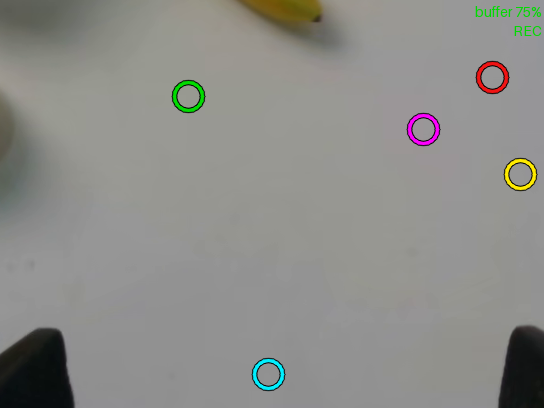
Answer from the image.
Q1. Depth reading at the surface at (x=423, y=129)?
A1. ~13.7in

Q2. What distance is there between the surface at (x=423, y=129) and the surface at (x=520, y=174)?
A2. ~2.7in

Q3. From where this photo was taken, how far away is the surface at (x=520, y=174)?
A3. ~14.0in

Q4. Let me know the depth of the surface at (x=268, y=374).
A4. ~12.8in

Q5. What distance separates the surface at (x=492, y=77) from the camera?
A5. ~14.1in

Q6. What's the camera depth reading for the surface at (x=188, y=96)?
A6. ~12.8in

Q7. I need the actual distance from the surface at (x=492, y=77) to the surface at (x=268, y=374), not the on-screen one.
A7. ~9.0in

